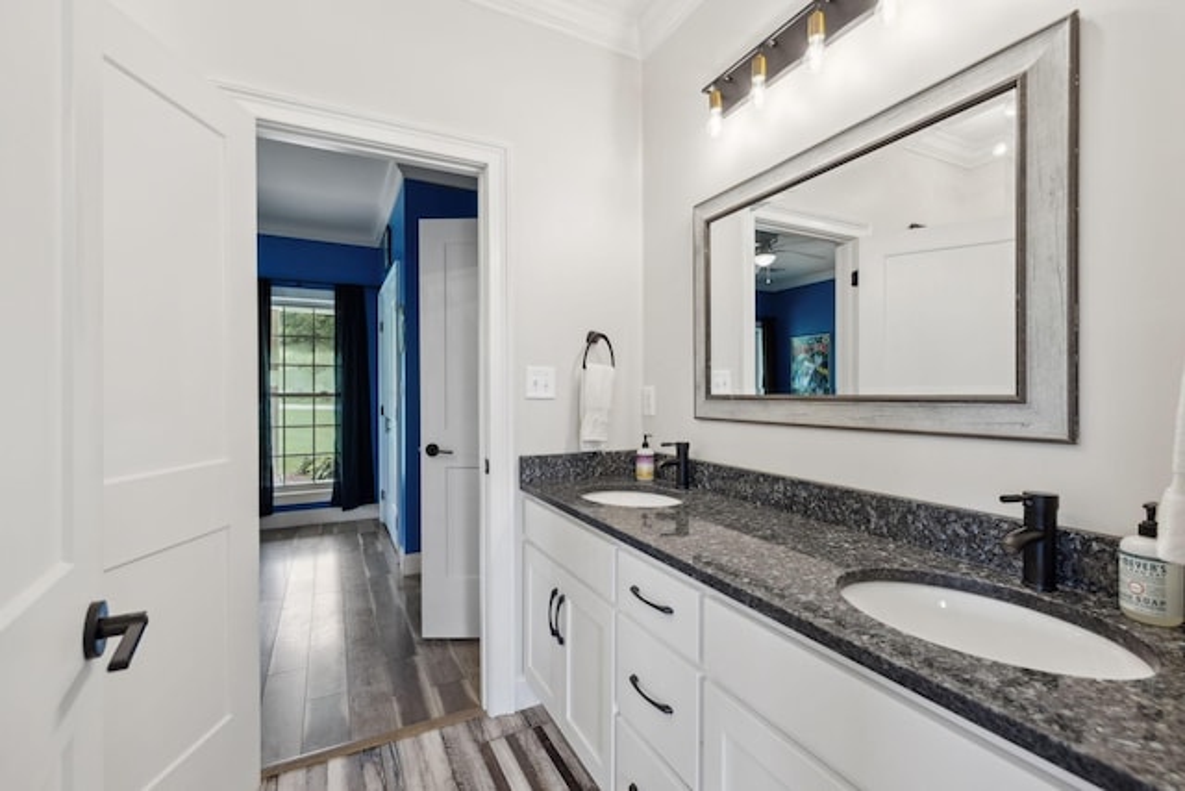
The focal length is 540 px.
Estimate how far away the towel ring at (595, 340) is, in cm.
215.8
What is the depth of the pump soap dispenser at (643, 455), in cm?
207.4
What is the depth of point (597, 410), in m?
2.086
